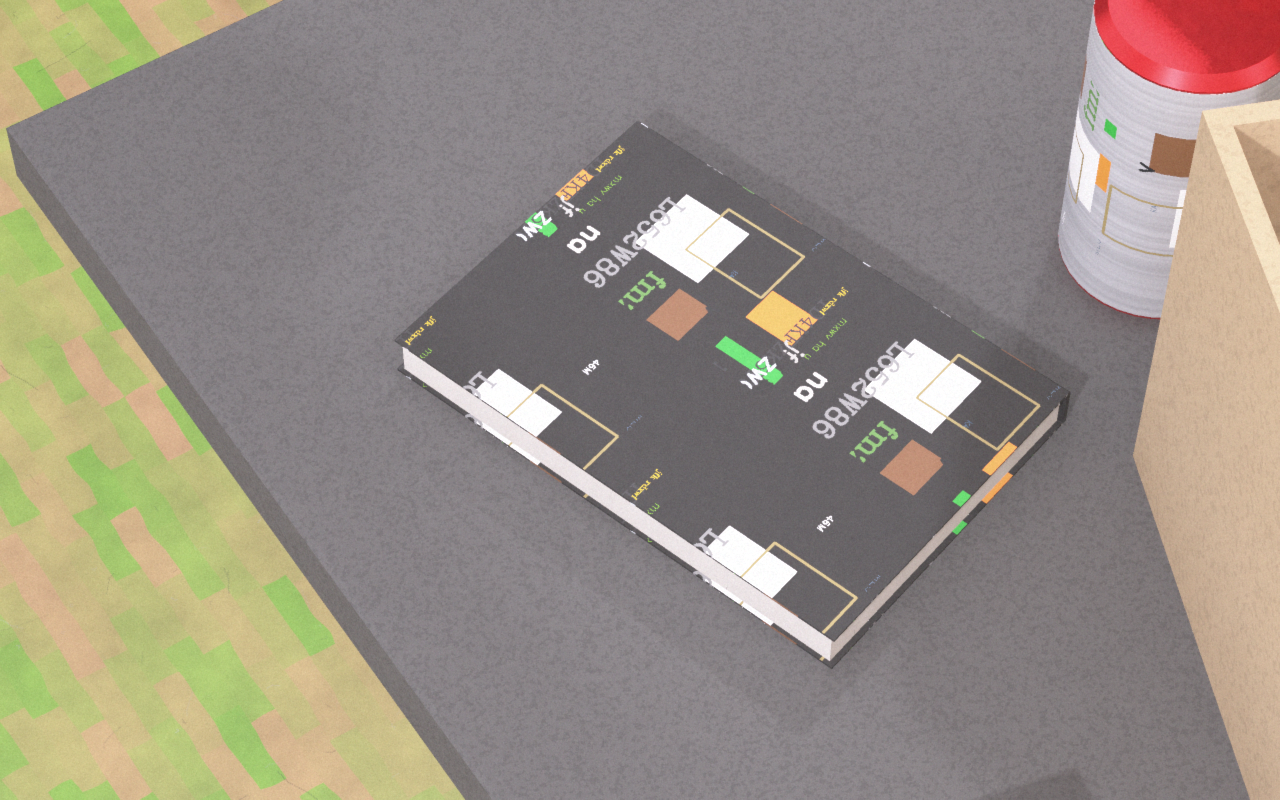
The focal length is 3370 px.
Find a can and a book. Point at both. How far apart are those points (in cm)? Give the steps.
Can: pixel (1152, 132), depth ≈ 106.5 cm
Book: pixel (734, 389), depth ≈ 110.3 cm
Difference in the image plane ≈ 15.4 cm
Depth difference = 110.3 - 106.5 = 3.8 cm
Distance = sqrt(difference in the image plane^2 + depth difference^2) = sqrt(15.4^2 + 3.8^2) = 15.9 cm
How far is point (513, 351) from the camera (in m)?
1.112
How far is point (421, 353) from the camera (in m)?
1.111
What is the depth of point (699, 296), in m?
1.126
